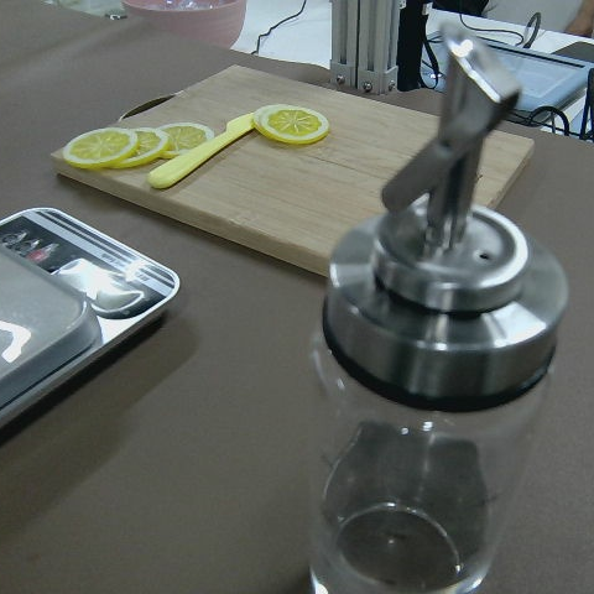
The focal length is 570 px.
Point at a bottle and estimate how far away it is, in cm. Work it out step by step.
Pixel: (447, 302)
Endpoints: (326, 297), (554, 349)
Size in the image = √((554 − 326)² + (349 − 297)²) = 234 px
Real size ≈ 4.8 cm
Depth = focal length × real size ÷ size in the image = 570 × 4.8 ÷ 234 = 11.7 cm
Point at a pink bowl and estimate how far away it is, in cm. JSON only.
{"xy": [215, 25], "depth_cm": 87.7}
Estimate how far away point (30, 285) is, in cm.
30.5
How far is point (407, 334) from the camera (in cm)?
10.8
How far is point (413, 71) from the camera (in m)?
0.649
